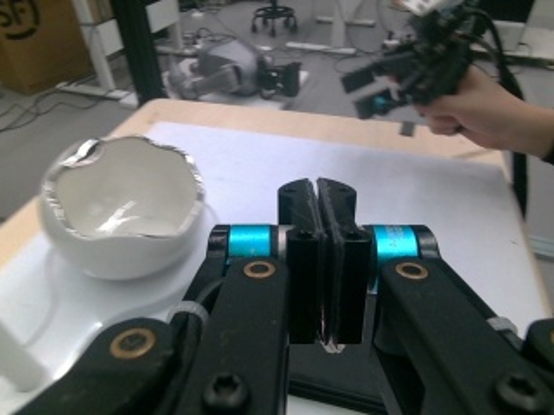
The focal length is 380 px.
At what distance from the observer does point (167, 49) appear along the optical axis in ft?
8.260

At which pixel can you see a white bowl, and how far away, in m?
(122, 215), 0.360 m

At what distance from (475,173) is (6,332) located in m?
0.502

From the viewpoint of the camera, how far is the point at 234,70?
6.128 ft

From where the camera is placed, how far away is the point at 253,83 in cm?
195.0

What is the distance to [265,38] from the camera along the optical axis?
279.1 cm

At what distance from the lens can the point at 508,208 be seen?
423 millimetres

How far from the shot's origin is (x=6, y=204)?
144.4cm

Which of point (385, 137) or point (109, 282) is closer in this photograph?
point (109, 282)

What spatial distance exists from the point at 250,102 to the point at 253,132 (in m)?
1.446

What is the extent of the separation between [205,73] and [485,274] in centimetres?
189.9

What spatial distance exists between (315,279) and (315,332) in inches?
0.55

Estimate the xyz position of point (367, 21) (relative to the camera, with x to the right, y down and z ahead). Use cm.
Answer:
(72.8, -149.0, 298.6)

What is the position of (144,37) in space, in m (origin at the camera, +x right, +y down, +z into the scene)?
(-0.430, -0.555, 1.221)

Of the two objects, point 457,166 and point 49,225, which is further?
point 457,166

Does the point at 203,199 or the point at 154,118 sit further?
the point at 154,118

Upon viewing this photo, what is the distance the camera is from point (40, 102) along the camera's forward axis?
6.943ft

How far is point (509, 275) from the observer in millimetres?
351
